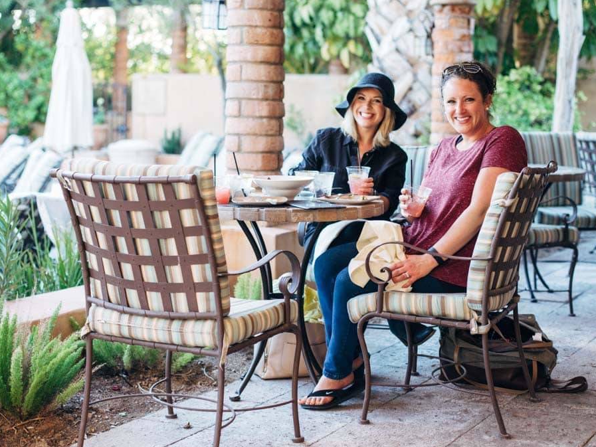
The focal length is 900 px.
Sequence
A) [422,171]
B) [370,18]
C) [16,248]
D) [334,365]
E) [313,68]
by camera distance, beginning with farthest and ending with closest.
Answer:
1. [313,68]
2. [370,18]
3. [422,171]
4. [16,248]
5. [334,365]

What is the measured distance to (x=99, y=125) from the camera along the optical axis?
56.6 ft

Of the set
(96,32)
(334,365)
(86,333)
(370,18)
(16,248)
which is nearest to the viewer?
(86,333)

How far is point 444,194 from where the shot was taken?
155 inches

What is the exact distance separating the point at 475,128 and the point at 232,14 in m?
2.06

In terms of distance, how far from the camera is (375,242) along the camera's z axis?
384 centimetres

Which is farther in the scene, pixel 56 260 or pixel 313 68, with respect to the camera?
pixel 313 68

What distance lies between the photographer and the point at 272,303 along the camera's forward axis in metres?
3.42

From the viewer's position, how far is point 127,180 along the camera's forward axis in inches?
116

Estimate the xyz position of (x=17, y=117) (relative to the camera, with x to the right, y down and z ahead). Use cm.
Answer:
(-543, -205, 1736)

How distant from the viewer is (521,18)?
1403cm

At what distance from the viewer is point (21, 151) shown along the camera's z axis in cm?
1062

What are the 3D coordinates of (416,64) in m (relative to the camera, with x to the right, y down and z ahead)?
(1.20, -1.62, 9.11)

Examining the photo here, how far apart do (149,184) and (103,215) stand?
265mm

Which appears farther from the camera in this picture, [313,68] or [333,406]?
[313,68]

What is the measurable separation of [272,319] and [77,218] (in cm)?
80

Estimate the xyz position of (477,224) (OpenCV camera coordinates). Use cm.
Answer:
(75, 1, 375)

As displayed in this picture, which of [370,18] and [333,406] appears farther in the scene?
[370,18]

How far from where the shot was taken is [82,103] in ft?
36.6

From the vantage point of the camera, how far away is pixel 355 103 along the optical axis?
4435 millimetres

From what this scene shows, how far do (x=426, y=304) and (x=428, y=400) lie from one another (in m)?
0.64

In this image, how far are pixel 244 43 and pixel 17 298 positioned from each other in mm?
2008

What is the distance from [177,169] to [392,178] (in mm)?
1663
